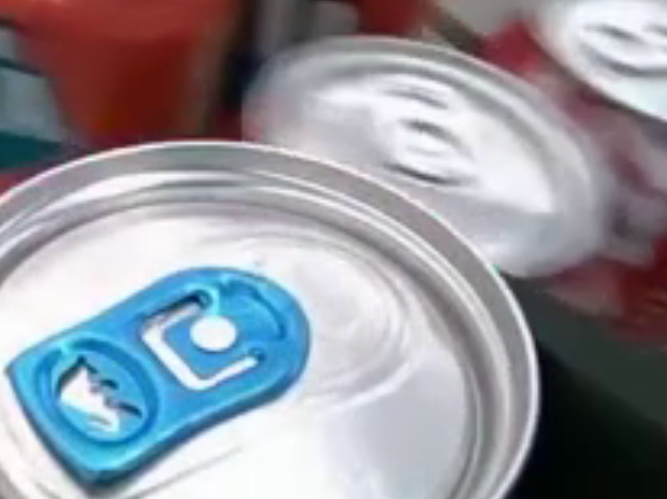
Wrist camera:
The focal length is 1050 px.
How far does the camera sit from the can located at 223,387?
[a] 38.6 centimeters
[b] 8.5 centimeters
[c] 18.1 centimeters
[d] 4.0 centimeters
b
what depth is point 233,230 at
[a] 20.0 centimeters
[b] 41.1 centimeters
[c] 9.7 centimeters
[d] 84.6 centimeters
c
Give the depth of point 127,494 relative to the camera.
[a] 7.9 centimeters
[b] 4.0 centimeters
a
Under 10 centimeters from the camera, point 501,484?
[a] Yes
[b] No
a
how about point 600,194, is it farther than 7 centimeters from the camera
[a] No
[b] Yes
b
